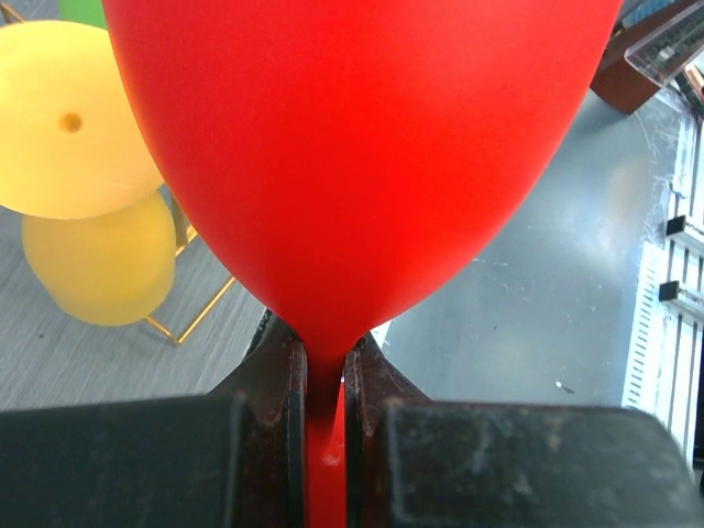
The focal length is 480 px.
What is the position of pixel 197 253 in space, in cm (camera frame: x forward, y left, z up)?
(49.1, 16.1, 1.1)

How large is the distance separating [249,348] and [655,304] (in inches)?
22.80

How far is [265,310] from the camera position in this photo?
0.494 metres

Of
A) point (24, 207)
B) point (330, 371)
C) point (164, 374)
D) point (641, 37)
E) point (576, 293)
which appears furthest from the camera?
point (641, 37)

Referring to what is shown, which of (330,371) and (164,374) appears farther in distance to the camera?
(164,374)

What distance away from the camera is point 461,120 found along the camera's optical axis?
5.7cm

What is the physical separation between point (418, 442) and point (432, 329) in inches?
20.71

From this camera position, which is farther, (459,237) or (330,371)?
(330,371)

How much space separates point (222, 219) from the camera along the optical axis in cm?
7.0

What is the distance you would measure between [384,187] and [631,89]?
83.8cm

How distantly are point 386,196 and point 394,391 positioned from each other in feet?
0.129

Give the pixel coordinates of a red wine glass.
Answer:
(348, 143)

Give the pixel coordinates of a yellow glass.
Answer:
(45,121)

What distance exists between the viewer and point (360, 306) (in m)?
0.081

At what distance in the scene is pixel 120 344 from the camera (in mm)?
444

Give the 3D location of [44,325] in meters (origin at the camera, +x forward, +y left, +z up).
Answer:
(0.427, 0.283, -0.056)

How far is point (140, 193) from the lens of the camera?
0.514 feet

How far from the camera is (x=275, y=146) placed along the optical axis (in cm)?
6.0

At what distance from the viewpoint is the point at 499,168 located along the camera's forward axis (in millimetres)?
64
